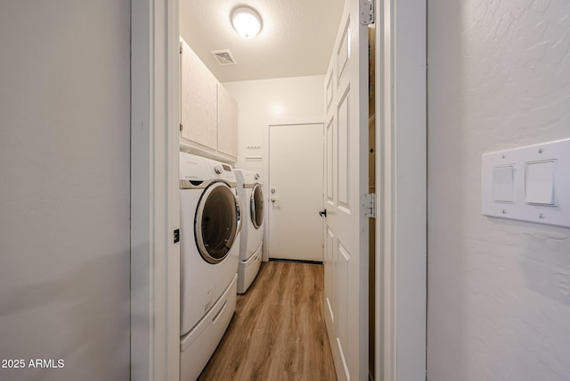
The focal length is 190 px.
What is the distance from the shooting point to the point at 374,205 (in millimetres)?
676

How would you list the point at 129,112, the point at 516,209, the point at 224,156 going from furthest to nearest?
the point at 224,156
the point at 129,112
the point at 516,209

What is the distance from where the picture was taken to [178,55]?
737 mm

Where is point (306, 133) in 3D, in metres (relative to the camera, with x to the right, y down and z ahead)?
(0.29, -0.75, 2.49)

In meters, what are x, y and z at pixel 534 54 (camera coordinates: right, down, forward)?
(0.39, -0.21, 0.29)

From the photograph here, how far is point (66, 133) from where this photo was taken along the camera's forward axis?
1.61 ft

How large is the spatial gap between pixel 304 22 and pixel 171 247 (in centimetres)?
203

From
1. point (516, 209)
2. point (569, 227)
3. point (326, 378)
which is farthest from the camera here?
point (326, 378)

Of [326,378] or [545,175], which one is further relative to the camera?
[326,378]

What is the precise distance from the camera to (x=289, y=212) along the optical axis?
257 centimetres

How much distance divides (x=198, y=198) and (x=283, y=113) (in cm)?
199

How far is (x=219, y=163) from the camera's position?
4.07ft

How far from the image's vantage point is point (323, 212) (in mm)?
1483

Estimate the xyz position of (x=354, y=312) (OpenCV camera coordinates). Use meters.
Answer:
(0.28, 0.49, 0.76)

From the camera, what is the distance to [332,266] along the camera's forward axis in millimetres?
1161

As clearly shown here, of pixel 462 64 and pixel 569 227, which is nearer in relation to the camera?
pixel 569 227

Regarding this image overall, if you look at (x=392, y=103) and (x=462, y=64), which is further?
(x=392, y=103)

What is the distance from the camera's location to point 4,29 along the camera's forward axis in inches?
15.5

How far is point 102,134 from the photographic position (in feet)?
1.89

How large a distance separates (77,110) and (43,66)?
0.33ft

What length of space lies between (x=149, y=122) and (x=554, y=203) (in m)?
0.96

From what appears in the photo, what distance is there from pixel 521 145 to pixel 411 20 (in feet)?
1.54

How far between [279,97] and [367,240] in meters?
2.40
